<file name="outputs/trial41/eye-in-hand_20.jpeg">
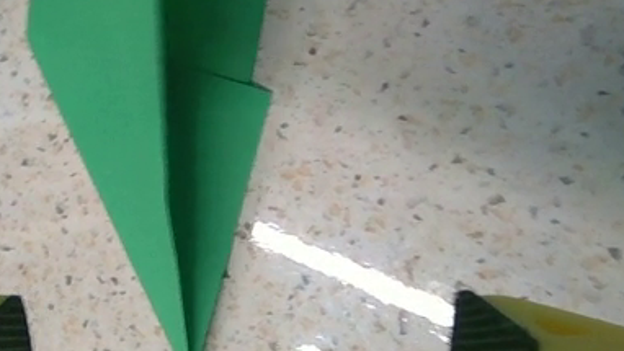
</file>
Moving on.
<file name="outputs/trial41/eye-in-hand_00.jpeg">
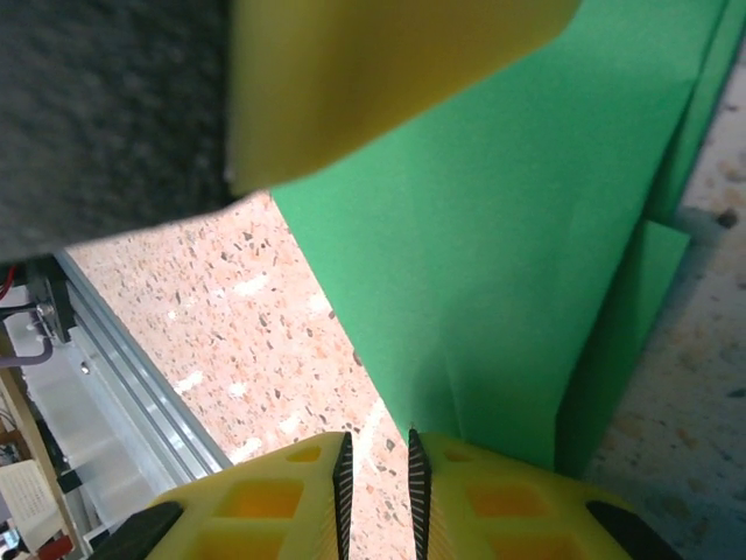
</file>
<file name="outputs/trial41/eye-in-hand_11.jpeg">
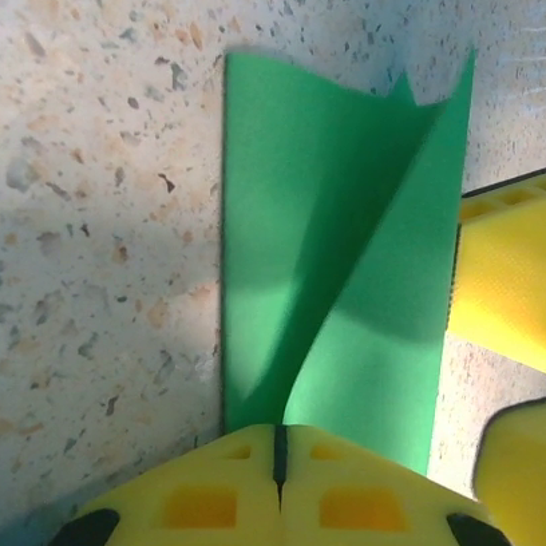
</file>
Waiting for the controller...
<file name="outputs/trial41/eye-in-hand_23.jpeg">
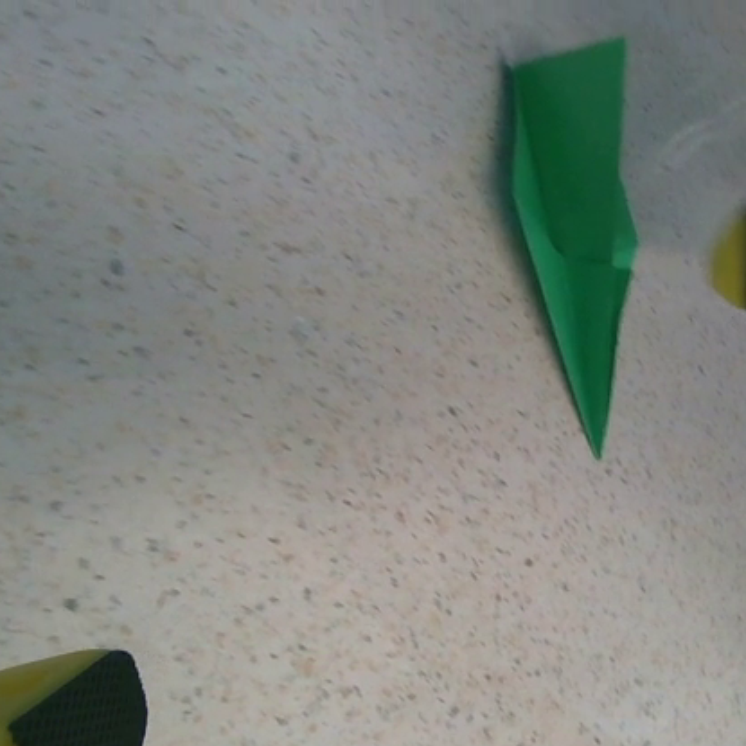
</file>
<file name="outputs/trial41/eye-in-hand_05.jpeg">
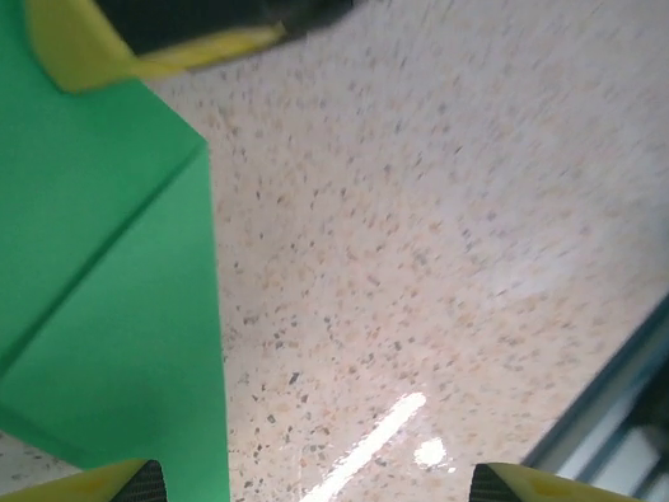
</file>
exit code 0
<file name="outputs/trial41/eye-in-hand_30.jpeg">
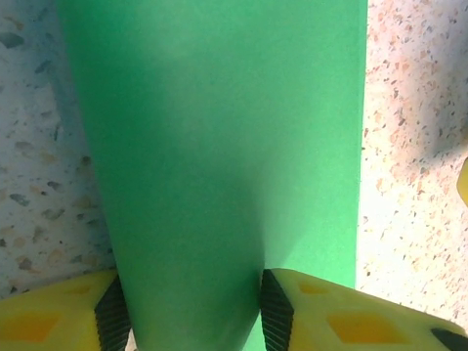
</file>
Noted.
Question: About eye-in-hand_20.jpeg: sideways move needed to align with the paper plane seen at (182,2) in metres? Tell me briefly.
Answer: Roughly 0.017 m left.

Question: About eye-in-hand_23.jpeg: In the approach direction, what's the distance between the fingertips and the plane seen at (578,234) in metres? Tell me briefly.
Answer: About 0.276 m, forward only.

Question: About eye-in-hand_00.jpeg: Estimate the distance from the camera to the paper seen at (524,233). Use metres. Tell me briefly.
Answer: Estimated at 0.066 m.

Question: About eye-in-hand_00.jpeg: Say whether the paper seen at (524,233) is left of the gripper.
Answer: no

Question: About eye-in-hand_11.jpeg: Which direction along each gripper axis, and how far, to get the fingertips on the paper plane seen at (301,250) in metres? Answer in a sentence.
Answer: Travel 0.003 m right, 0.031 m up and 0.021 m forward.

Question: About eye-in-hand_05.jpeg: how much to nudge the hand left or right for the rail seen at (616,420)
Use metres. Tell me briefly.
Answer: Close to 0.151 m right.

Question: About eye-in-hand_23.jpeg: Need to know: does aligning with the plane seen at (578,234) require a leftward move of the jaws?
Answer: no

